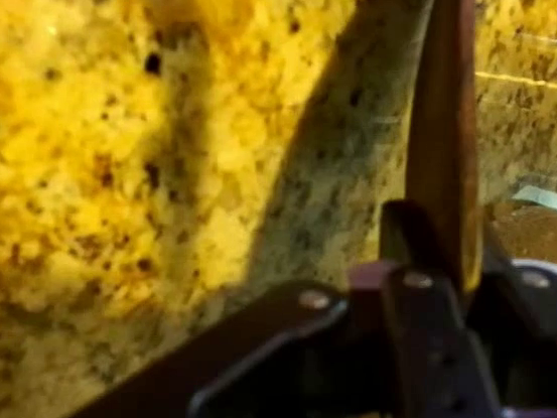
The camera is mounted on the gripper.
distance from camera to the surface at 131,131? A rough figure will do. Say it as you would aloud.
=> Fifteen centimetres
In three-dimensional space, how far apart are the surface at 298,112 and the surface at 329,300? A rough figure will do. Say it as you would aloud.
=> Eight centimetres
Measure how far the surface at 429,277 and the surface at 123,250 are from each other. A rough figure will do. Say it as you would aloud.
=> Seven centimetres
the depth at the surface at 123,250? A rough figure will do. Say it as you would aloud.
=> Sixteen centimetres
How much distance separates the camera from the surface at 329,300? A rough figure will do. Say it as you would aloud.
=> Twelve centimetres
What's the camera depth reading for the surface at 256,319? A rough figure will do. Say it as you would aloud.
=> Eleven centimetres
